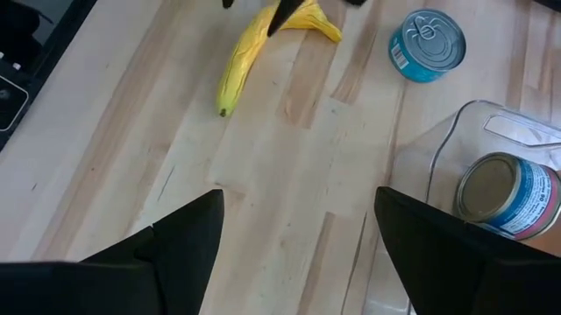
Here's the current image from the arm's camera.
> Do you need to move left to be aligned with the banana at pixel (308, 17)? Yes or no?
no
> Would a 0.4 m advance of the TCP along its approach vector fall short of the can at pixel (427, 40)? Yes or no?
no
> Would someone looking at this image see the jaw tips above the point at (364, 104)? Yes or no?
No.
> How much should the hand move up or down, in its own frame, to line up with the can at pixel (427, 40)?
It's 67 mm up in the gripper's frame.
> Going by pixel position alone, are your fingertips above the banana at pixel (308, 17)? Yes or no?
No.
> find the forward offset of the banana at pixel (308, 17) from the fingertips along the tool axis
Estimated 272 mm.
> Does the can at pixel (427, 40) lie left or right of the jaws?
Hmm, right.
